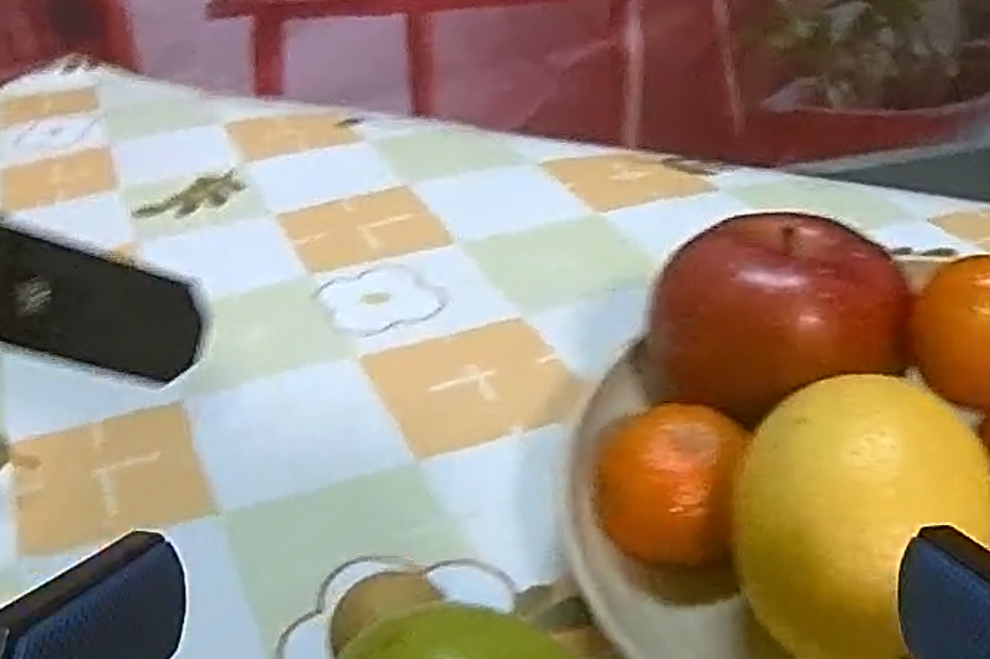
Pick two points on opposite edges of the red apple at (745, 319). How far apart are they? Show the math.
True size ≈ 6.6 cm
Endpoints: (646, 354), (899, 267)
Size in pixels = sqrt((899 - 646)^2 + (354 - 267)^2) = 268 px
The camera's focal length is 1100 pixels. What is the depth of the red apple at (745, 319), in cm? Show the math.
Distance = focal length * true size / size in pixels = 1100 * 6.6 / 268 = 27.1 cm
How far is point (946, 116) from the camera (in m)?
1.146
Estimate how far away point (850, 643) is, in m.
0.193
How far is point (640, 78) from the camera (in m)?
0.988
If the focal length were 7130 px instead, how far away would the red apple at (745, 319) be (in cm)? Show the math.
Distance = focal length * true size / size in pixels = 7130 * 6.6 / 268 = 175.6 cm
